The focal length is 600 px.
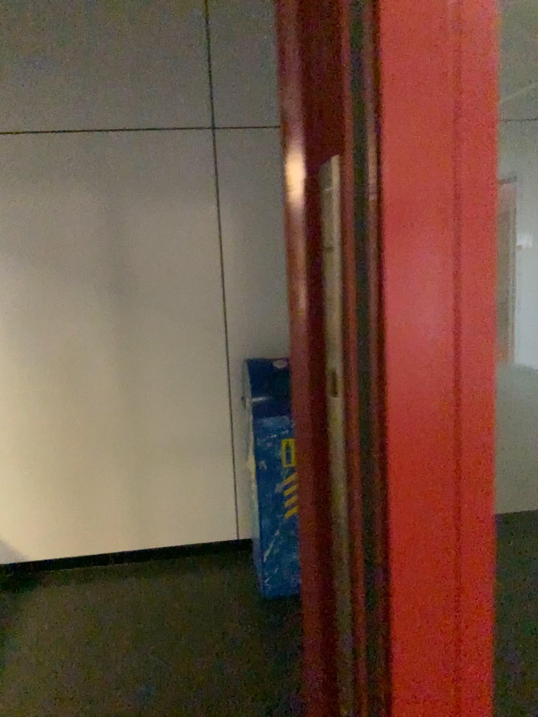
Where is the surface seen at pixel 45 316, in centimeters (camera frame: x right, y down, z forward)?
(-107, -16, 288)

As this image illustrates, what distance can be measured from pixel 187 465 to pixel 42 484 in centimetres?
73

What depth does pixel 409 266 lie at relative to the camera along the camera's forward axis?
0.93ft

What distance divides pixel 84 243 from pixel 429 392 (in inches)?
110

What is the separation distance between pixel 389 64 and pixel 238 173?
108 inches

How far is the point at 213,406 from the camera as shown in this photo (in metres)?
3.03

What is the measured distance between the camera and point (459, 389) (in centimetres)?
29

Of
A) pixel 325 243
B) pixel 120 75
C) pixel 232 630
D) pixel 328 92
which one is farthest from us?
pixel 120 75

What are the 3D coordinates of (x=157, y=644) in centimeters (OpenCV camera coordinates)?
(-44, 118, 239)

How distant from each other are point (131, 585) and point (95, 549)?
0.34m

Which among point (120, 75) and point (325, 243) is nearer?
point (325, 243)

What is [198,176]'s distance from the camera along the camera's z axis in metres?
2.87

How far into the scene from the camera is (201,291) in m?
2.94

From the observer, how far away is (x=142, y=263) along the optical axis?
2.89 m

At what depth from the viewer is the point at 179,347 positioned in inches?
117

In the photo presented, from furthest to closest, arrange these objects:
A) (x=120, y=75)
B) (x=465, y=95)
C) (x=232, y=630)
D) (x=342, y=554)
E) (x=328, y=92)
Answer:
(x=120, y=75) > (x=232, y=630) > (x=342, y=554) > (x=328, y=92) > (x=465, y=95)

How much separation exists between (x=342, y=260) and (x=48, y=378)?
9.37 feet

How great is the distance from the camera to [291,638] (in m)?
2.37

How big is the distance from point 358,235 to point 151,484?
2937 mm

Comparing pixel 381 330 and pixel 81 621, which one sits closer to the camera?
pixel 381 330

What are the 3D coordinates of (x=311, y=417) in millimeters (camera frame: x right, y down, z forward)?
(24, 38, 338)

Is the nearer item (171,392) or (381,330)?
(381,330)

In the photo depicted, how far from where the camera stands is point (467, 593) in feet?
0.97
